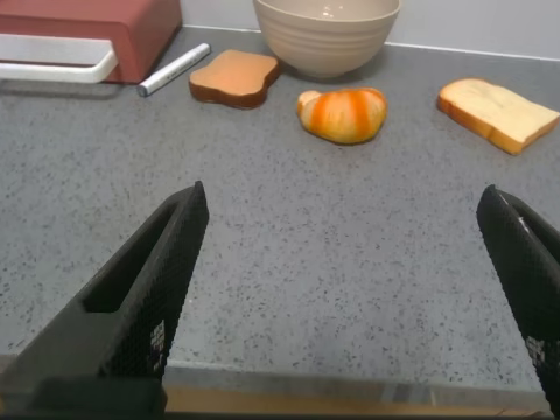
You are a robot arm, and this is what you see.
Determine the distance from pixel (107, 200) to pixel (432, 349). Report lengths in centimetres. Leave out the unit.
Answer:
30.4
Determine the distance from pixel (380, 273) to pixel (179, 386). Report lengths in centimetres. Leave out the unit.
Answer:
16.9
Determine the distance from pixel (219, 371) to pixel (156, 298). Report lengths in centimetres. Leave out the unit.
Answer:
18.5
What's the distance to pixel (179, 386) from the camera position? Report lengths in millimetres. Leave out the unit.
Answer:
260
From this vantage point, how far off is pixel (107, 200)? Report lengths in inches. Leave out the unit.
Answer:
14.3
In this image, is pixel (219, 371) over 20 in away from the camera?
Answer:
no
